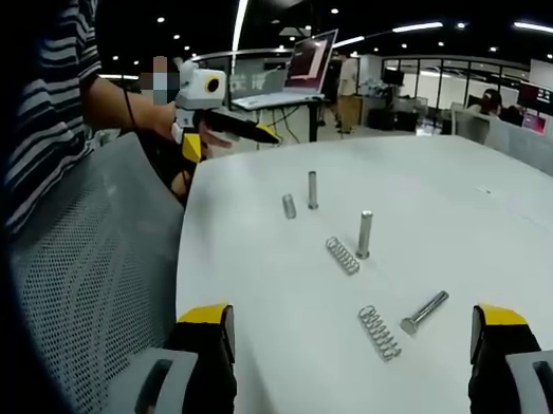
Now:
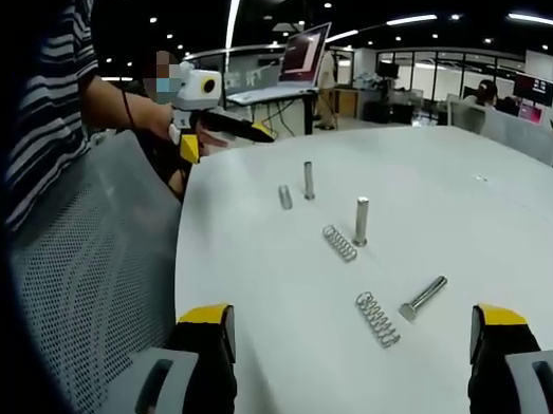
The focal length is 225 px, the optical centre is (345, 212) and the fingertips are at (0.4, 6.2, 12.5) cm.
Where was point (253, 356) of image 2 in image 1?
[253, 362]
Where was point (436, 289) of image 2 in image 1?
[437, 303]
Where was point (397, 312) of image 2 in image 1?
[398, 326]
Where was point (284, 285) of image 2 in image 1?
[287, 295]
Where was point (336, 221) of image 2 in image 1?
[340, 233]
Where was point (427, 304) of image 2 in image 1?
[428, 319]
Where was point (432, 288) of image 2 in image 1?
[434, 303]
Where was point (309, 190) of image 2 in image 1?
[313, 200]
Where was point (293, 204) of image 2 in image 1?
[297, 213]
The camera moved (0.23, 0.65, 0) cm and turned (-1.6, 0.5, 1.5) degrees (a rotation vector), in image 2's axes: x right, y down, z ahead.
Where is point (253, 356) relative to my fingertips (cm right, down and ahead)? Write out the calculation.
In image 1: (253, 362)
Lens distortion: too large to triangulate
Depth by eye ≈ 13.6 cm
Right of the camera ≈ -7.1 cm
Down from the camera ≈ 11.2 cm
Offset = (right, down, depth) - fingertips = (-7.1, 11.2, 13.6) - (0.4, 6.2, 12.5) = (-7.5, 5.0, 1.1) cm
Would the fingertips close on that exact spot? no
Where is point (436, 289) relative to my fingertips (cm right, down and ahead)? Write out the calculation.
In image 1: (437, 303)
Lens distortion: too large to triangulate
Depth by eye ≈ 19.1 cm
Right of the camera ≈ 8.5 cm
Down from the camera ≈ 7.3 cm
Offset = (right, down, depth) - fingertips = (8.5, 7.3, 19.1) - (0.4, 6.2, 12.5) = (8.1, 1.1, 6.6) cm
Would the fingertips close on that exact spot? no
